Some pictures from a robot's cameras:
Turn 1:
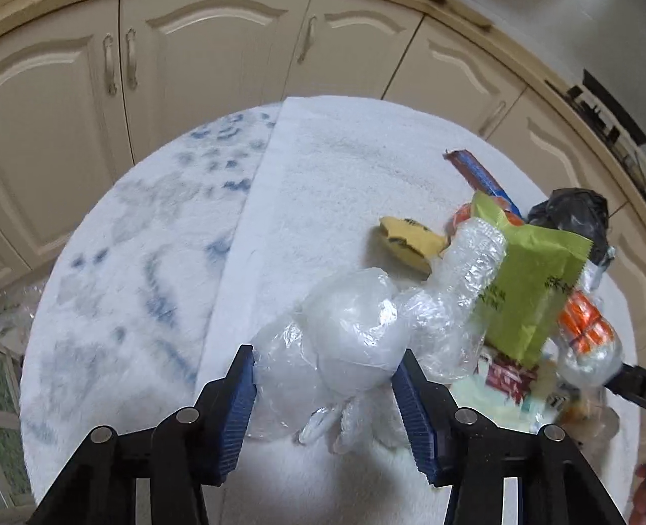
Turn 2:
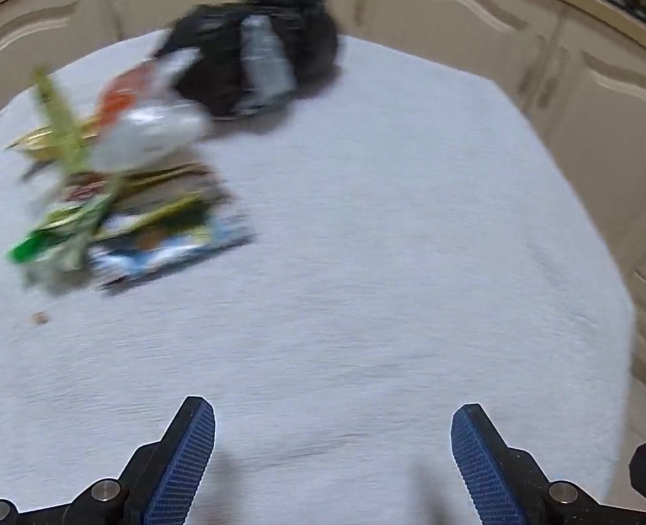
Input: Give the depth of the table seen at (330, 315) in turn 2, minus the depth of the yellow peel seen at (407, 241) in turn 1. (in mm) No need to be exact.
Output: 39
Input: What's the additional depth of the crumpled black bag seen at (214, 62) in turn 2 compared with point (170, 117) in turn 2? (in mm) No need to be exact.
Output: 52
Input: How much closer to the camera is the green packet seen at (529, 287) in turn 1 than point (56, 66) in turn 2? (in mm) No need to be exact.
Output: 576
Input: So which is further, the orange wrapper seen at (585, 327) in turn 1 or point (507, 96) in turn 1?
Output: point (507, 96) in turn 1
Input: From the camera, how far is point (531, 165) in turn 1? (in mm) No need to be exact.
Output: 683
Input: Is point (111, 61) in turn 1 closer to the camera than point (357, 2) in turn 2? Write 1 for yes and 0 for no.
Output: 1
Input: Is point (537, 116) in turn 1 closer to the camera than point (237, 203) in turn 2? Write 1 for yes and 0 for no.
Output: 0
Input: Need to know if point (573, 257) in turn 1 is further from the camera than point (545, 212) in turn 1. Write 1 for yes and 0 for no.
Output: 0
